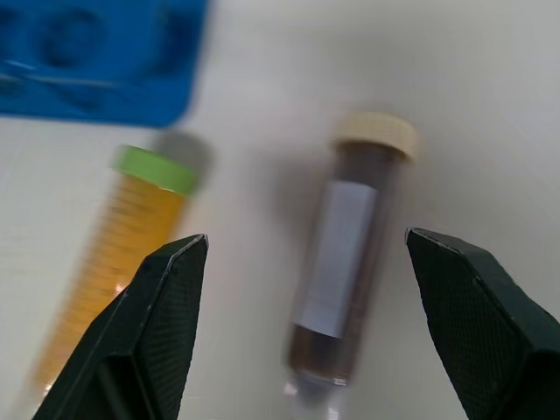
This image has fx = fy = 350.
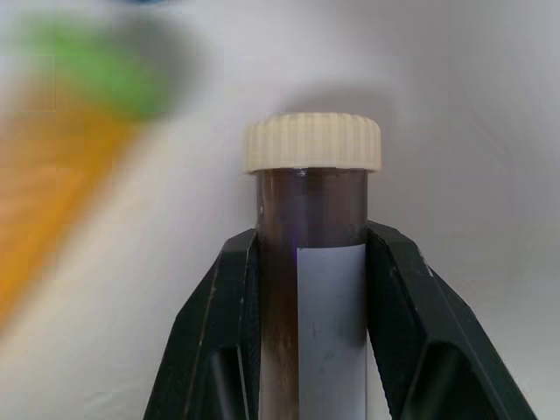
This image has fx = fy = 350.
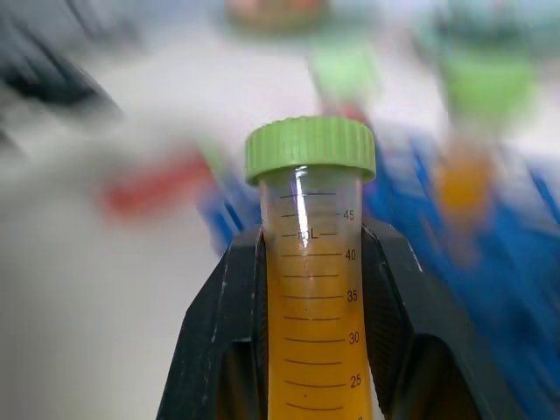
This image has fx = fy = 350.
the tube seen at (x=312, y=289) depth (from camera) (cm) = 8
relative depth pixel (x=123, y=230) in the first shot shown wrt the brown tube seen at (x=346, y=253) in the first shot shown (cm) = 2
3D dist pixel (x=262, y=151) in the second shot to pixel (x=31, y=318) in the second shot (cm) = 9
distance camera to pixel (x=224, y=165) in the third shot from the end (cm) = 16
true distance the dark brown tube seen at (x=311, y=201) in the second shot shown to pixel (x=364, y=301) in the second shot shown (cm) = 3
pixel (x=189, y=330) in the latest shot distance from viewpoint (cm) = 6
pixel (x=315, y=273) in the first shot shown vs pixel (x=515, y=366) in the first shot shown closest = pixel (x=515, y=366) in the first shot shown
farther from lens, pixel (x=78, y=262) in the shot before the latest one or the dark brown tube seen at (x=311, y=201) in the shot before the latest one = pixel (x=78, y=262) in the shot before the latest one
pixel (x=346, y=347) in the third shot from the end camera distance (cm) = 13
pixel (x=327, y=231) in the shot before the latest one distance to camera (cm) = 8
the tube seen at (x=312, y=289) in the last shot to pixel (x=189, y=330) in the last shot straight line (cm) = 3
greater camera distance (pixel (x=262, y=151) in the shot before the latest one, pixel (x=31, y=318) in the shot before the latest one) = pixel (x=31, y=318) in the shot before the latest one
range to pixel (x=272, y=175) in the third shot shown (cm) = 9
